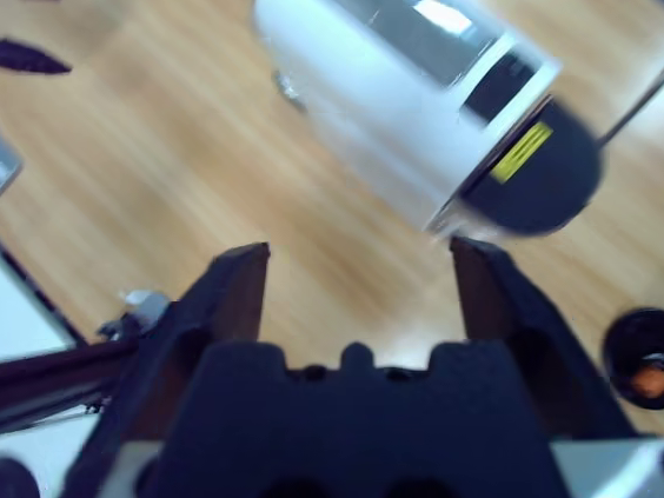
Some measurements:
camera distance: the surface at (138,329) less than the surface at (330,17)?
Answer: No.
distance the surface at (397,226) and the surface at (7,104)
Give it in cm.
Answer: Around 55.4 centimetres.
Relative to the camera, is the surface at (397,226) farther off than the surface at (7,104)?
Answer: No.
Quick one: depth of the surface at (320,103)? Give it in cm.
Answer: Around 29.7 centimetres.
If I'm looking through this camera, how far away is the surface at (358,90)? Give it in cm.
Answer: Around 23.8 centimetres.
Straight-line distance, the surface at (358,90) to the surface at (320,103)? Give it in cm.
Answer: Around 6.6 centimetres.
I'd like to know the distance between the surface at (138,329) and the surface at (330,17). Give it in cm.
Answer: Around 37.9 centimetres.
